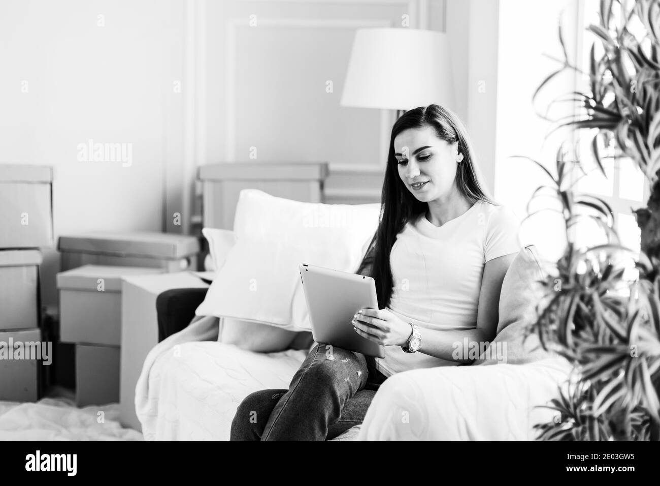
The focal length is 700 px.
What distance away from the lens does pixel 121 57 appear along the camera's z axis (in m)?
3.14

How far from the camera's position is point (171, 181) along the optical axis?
3252mm

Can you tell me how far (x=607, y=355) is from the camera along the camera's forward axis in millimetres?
933

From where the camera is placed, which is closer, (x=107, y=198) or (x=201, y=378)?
(x=201, y=378)

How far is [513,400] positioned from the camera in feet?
4.12

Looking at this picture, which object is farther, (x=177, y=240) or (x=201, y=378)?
(x=177, y=240)

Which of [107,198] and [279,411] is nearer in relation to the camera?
[279,411]

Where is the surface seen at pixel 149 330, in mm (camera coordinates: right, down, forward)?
(-604, 291, 2332)

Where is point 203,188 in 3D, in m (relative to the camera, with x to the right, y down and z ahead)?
(-0.55, -0.24, 3.06)

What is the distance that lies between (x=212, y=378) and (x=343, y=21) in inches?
75.8

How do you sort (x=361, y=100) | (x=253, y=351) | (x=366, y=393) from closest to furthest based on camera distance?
(x=366, y=393)
(x=253, y=351)
(x=361, y=100)

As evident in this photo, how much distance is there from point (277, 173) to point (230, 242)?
2.42ft

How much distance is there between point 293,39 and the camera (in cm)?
315

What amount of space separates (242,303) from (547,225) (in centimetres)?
102

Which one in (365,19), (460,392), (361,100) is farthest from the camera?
(365,19)

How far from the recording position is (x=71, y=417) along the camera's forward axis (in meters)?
2.63

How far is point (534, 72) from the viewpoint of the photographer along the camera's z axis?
2.32m

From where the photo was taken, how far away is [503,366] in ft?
4.37

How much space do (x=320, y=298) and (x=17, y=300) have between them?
1684mm

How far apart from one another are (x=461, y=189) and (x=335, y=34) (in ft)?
5.60

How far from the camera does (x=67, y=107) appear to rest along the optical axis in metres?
3.09

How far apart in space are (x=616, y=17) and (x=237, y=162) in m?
1.66

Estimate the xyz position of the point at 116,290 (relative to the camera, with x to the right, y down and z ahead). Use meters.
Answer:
(-0.82, 0.18, 2.68)
